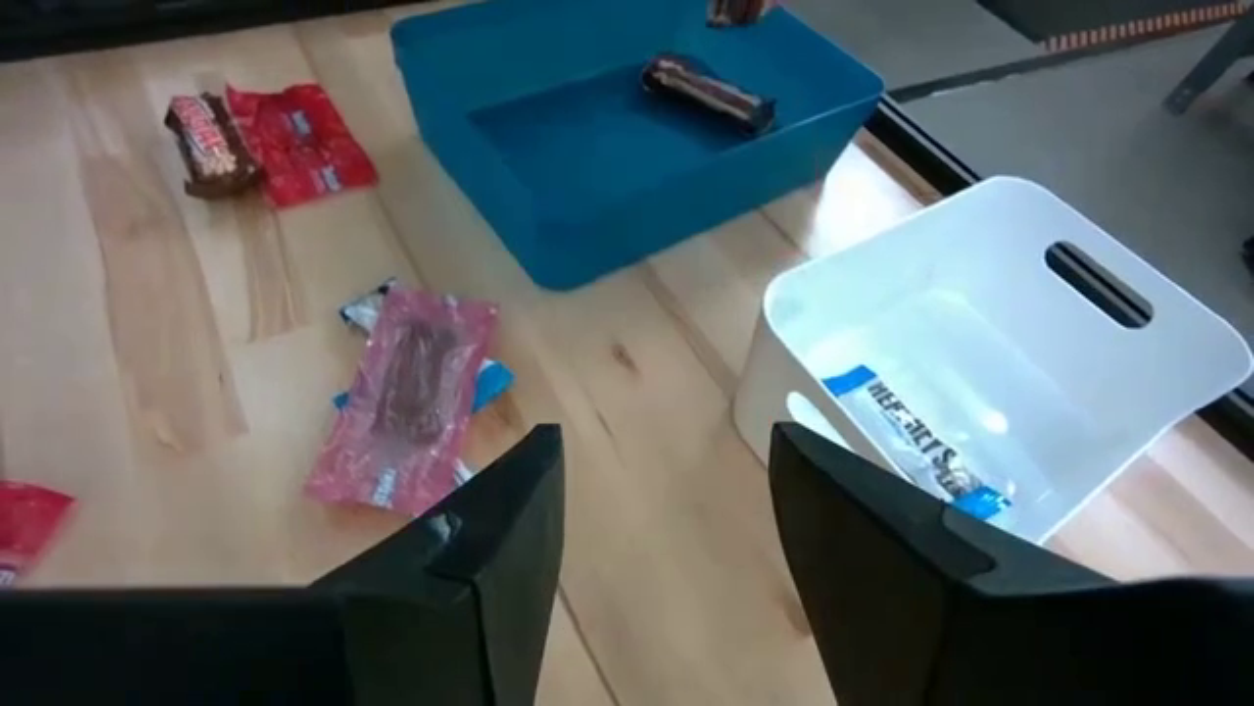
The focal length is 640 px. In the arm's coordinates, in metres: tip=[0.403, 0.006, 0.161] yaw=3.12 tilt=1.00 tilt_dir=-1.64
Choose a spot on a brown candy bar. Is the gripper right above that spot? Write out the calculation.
Brown candy bar: at (224, 169)
Going straight down, the gripper lands at: (617, 662)
Offset right in the picture: about -0.222 m
Offset up in the picture: about 0.239 m
Picture right, in the arm's axes = (cos(yaw), sin(yaw)) = (cos(3.12), sin(3.12)) = (-1.000, 0.022)
Picture up, in the arm's axes = (-sin(yaw), cos(yaw)) = (-0.022, -1.000)
Move = offset right * picture right + offset up * picture up = -0.222 * (-1.000, 0.022) + 0.239 * (-0.022, -1.000) = (0.217, -0.244) m
Goal = tip + move = (0.403, 0.006) + (0.217, -0.244) = (0.620, -0.238) m
Distance to move = sqrt(0.217^2 + (-0.244)^2) = 0.327 m
Lined up (within 0.02 m)? 0.327 >= 0.02, so no
